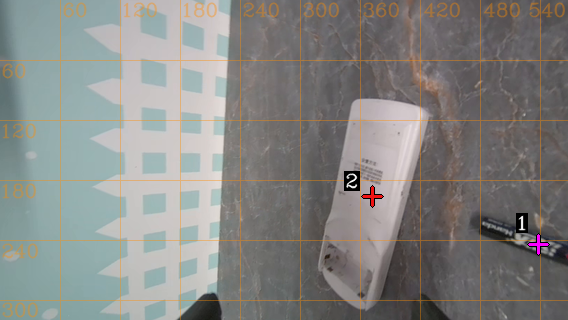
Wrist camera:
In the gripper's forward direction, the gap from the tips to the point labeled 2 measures 8.6 centimetres.
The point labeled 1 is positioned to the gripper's right.
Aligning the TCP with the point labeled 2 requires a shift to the right.
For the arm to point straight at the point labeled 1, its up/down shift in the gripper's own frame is 0.9 centimetres up.
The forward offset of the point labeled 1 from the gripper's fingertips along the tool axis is 2.5 centimetres.
